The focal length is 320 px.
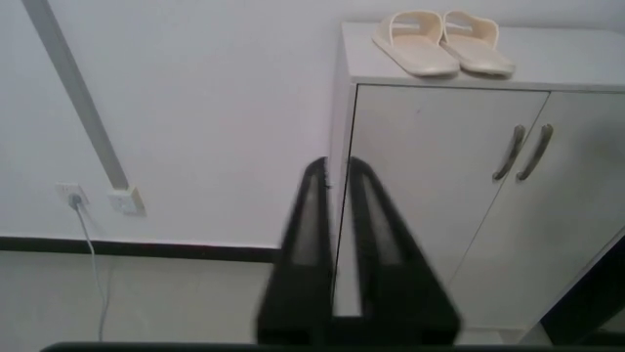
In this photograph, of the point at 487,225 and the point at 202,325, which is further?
the point at 202,325

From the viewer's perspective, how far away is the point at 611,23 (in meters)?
0.565

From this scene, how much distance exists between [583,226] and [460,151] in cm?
28.2

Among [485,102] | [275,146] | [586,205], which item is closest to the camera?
[485,102]

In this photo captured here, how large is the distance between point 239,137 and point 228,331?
1.610 ft

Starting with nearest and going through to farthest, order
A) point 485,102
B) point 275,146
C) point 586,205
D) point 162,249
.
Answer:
1. point 485,102
2. point 586,205
3. point 275,146
4. point 162,249

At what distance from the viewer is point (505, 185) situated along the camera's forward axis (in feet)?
1.468

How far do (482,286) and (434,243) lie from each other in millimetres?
180

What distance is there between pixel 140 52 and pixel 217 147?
228 mm

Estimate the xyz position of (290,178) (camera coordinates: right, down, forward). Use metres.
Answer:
(-0.049, -0.005, 0.748)

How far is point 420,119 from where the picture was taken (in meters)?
0.379

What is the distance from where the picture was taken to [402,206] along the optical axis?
0.472 meters

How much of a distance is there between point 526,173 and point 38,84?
0.861 meters

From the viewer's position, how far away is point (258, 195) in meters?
0.779

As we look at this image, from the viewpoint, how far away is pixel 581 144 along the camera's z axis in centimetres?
40.8

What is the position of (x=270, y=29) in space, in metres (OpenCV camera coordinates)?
(-0.071, -0.265, 0.556)

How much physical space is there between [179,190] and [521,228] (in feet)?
2.340

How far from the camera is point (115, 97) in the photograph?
0.629m

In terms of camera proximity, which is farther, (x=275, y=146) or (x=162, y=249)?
(x=162, y=249)

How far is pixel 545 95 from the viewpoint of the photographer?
36.6cm

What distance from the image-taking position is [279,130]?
671 mm

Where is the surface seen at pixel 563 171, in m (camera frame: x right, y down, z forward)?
(0.349, -0.013, 0.433)

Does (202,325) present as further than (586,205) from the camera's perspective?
Yes
